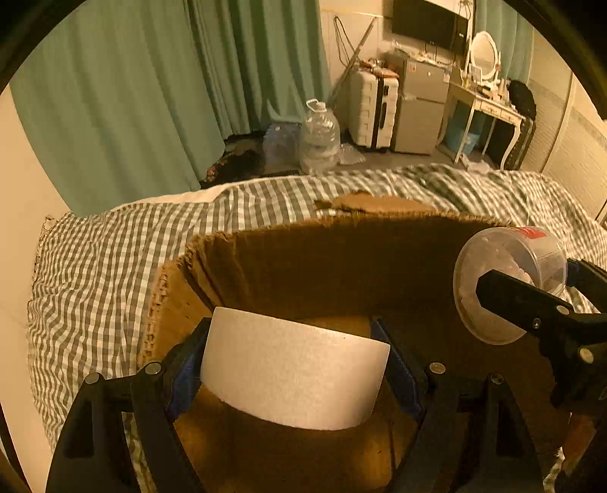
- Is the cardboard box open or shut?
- Open
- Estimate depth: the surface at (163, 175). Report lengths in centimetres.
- ~94.6 cm
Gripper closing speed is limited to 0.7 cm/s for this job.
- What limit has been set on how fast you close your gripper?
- The gripper closing speed is limited to 0.7 cm/s.
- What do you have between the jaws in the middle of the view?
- I am holding a whitish object with a smooth, curved side.
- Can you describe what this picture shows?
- Black gripper jaws hold a pale rounded object over an open cardboard box on a checkered bed cover, with a clear plastic container at the right and green curtains, a suitcase, a small fridge and a white dressing table behind.
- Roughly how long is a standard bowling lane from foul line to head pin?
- About 18 metres (60 feet)
